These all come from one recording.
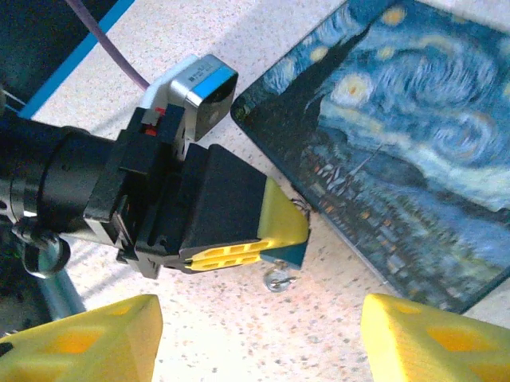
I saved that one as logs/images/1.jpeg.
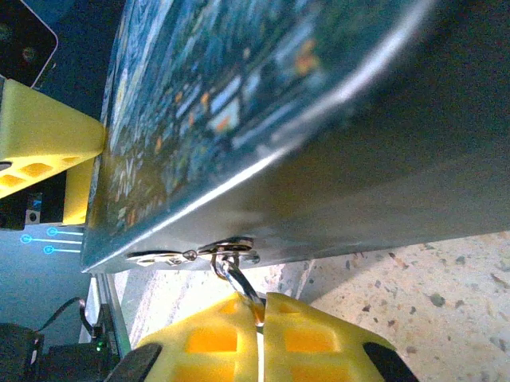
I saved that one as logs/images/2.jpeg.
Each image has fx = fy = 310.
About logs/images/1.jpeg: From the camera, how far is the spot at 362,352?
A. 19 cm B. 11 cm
A. 19 cm
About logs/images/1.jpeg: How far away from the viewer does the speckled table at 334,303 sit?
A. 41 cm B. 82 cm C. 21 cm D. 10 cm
C. 21 cm
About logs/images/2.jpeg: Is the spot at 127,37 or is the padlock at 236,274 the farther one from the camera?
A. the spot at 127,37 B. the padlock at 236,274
A. the spot at 127,37
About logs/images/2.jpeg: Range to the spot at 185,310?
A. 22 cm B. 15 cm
A. 22 cm
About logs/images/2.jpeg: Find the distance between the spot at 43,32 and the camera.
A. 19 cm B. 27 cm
A. 19 cm
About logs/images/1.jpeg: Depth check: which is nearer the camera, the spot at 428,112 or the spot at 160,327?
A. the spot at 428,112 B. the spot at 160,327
B. the spot at 160,327
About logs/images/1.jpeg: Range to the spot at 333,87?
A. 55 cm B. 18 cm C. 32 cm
B. 18 cm
